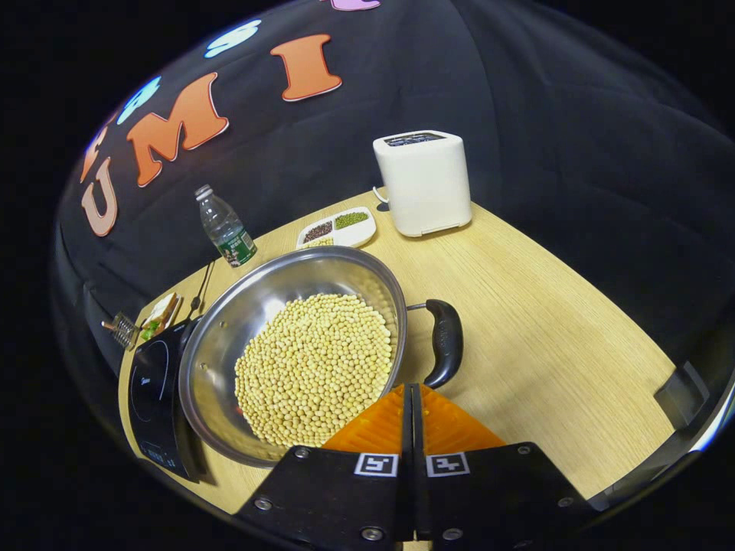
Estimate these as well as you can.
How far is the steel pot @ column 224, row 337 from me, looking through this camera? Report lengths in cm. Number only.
27.2

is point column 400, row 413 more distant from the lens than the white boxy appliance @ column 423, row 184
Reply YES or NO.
NO.

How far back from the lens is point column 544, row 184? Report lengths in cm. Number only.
54.5

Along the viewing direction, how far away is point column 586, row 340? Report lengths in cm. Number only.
15.4

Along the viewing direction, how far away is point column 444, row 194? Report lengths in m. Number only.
0.308

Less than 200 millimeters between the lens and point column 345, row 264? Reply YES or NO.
NO.

